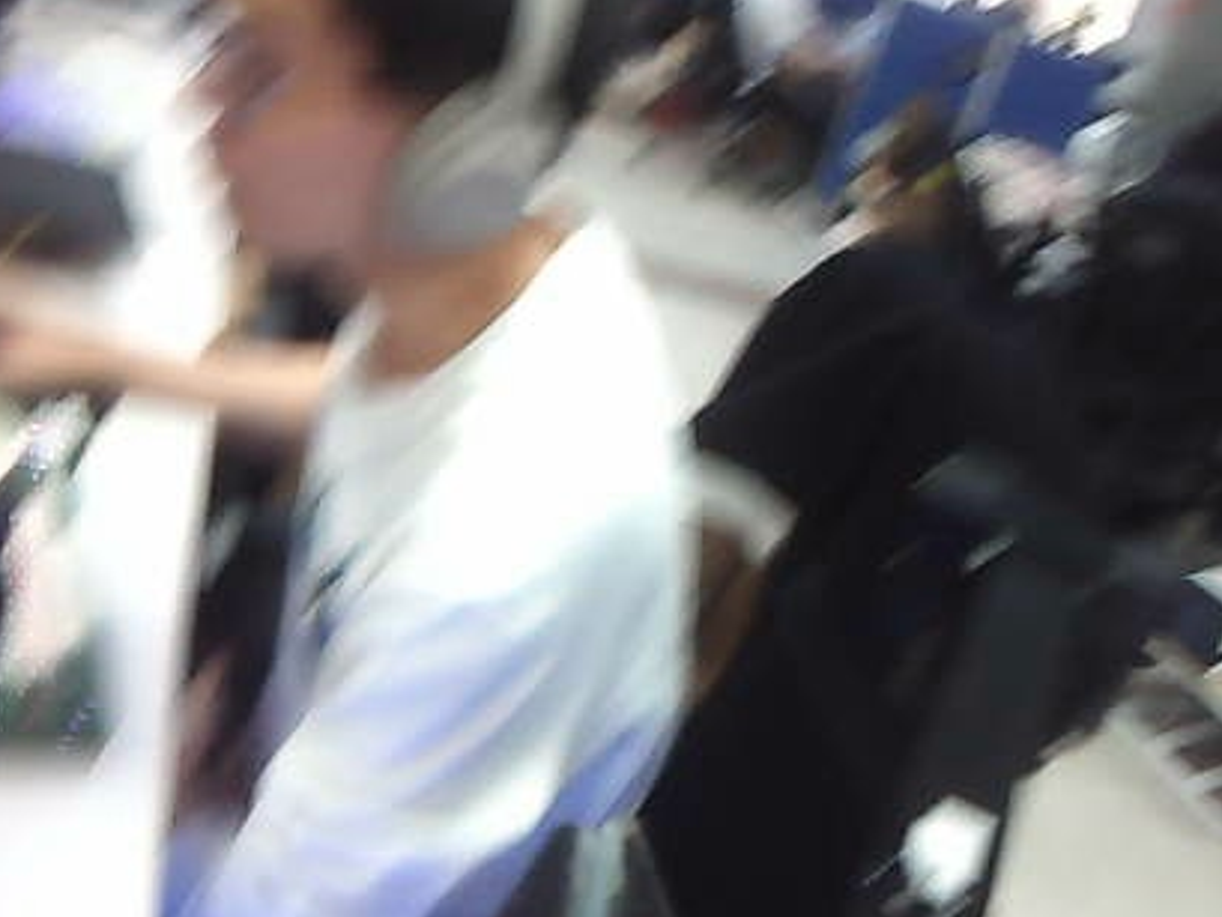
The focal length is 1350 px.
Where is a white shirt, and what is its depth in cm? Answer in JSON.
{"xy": [479, 676], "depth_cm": 74.8}
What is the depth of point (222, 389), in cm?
116.2
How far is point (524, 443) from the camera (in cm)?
78.6
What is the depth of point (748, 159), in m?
6.547
